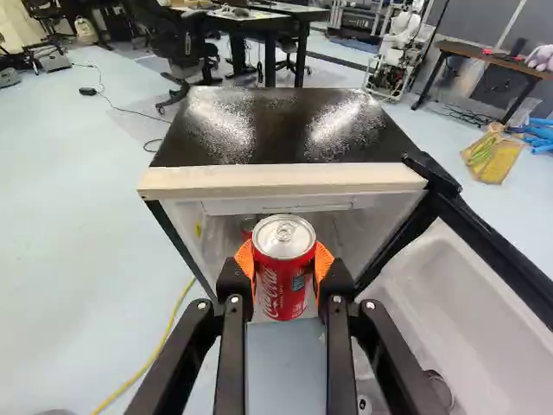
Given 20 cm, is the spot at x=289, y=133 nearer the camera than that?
Nope
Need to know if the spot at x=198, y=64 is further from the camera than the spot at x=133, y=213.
Yep
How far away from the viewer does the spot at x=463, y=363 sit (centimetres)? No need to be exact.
30 cm
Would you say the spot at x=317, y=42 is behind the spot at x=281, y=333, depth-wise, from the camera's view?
Yep
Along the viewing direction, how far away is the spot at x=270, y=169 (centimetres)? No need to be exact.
33 cm
